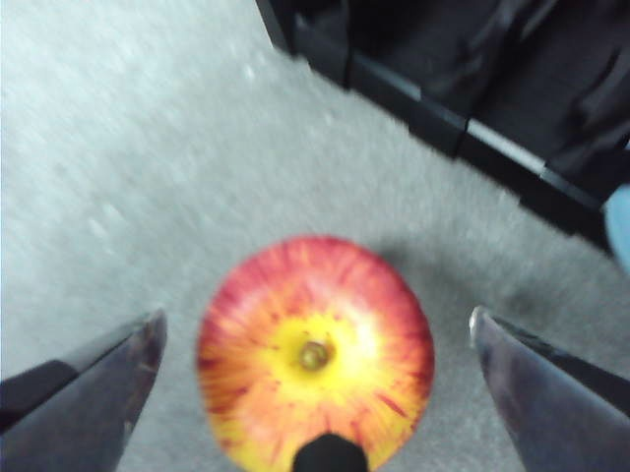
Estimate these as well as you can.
the apple separation from fingertips	2.1 centimeters
